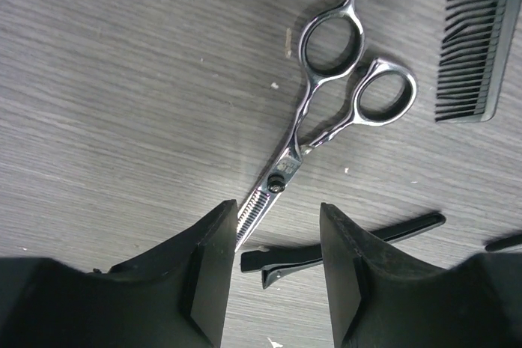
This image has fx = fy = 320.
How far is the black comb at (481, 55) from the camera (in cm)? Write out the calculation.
True size: about 2.6 cm
Edges: (441, 51), (508, 58)
Size in the image = sqrt((508 - 441)^2 + (58 - 51)^2) = 67 px
Depth = focal length * true size / size in the image = 320 * 2.6 / 67 = 12.4 cm
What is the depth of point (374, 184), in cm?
16.5
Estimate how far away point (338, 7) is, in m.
0.115
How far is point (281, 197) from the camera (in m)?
0.170
